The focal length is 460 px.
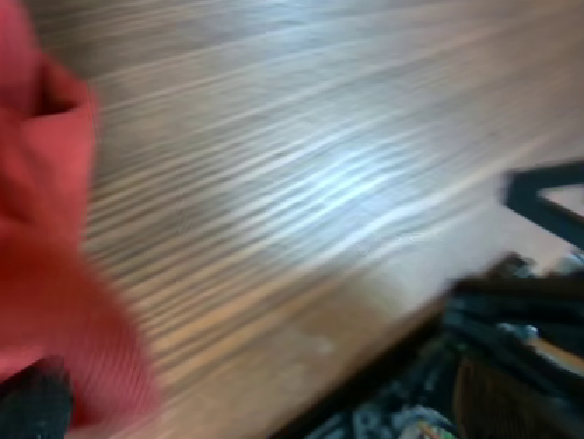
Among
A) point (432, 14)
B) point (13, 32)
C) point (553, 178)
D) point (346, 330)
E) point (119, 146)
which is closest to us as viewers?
point (13, 32)

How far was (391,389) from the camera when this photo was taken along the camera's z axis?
35.4cm

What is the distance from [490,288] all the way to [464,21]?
0.842 feet

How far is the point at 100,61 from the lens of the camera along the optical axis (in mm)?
189

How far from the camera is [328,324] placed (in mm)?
331

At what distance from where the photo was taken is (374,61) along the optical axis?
10.93 inches

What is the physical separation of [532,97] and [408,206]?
0.159 metres

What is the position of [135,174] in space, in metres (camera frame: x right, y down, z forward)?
(-0.075, -0.021, 0.213)

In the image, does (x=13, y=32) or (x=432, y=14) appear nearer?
(x=13, y=32)

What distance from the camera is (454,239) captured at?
392 mm

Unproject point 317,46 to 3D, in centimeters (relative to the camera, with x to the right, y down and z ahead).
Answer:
(1.4, -9.5, 25.0)

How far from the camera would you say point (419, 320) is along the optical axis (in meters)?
0.402

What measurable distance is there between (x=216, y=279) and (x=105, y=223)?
0.241 ft

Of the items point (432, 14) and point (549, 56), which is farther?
point (549, 56)

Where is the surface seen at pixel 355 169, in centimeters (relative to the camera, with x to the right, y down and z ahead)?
(4.0, -3.3, 29.7)

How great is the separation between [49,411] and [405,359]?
1.097 ft

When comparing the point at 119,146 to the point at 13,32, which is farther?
the point at 119,146

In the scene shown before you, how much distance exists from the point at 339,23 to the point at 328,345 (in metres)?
0.220

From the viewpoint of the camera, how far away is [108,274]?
22.1 centimetres

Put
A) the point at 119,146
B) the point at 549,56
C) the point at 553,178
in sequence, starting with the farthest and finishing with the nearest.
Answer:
the point at 549,56, the point at 119,146, the point at 553,178

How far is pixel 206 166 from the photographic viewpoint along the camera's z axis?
0.766 ft

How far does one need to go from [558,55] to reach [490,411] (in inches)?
15.95

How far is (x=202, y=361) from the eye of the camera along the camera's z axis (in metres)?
0.273
